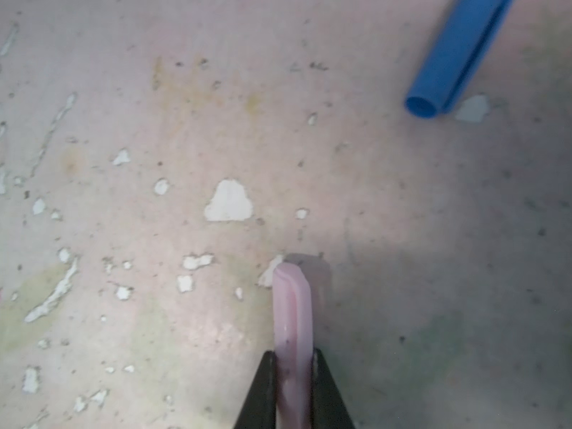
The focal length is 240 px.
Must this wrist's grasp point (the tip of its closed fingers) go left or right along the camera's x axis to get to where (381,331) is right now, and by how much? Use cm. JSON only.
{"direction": "right", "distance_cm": 3.7}

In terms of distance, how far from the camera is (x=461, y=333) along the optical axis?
8.8 cm

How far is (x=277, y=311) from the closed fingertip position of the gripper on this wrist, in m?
0.019

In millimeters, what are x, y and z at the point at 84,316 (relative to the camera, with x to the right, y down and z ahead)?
(-93, 44, 112)

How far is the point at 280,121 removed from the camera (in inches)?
3.99

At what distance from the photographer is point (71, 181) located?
11.5cm

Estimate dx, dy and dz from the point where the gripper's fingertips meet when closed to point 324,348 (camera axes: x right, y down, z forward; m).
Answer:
(0.015, -0.004, 0.003)

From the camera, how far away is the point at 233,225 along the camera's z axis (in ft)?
0.337

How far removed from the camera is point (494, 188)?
88 millimetres

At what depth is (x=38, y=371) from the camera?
114 millimetres

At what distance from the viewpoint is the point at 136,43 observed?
0.369 ft

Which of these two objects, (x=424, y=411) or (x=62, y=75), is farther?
(x=62, y=75)

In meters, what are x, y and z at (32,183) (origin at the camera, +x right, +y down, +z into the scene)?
(-0.121, -0.013, 0.118)

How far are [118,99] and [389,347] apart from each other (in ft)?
0.501

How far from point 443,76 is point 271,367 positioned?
11.0cm

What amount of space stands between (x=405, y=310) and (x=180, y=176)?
106 mm

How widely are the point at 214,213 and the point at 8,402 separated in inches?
5.35

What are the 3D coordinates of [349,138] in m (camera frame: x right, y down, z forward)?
(0.025, -0.028, 0.097)

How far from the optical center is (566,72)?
8.7 cm

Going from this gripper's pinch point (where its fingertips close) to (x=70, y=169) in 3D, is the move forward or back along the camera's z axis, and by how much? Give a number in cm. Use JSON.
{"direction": "forward", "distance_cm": 2.3}

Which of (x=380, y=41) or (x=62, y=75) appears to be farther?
(x=62, y=75)

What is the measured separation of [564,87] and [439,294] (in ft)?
0.270

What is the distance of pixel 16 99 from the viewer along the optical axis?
0.397ft

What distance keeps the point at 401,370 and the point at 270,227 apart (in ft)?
0.240
